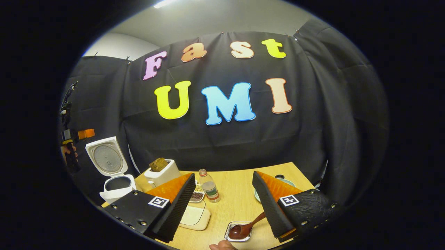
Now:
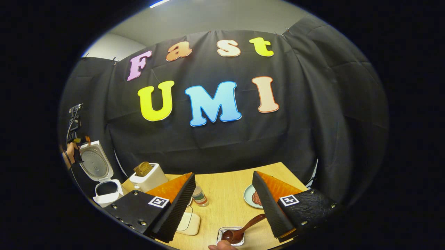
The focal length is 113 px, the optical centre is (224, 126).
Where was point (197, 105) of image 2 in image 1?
[213, 104]
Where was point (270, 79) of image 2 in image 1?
[283, 80]
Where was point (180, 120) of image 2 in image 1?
[196, 119]
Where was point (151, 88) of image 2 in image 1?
[168, 87]
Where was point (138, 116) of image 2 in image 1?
[155, 114]
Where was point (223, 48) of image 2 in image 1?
[237, 49]
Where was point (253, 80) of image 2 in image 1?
[267, 82]
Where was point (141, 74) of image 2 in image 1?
[157, 74]
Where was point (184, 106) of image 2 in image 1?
[200, 106]
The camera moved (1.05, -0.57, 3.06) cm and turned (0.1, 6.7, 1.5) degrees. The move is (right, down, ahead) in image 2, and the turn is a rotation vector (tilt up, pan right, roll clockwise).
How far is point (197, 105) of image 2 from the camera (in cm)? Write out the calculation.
In image 1: (213, 104)
Lens distortion: too large to triangulate
Depth by eye ≈ 73.4 cm
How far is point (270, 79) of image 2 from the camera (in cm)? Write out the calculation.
In image 1: (283, 80)
Lens distortion: too large to triangulate
Depth by eye ≈ 73.2 cm
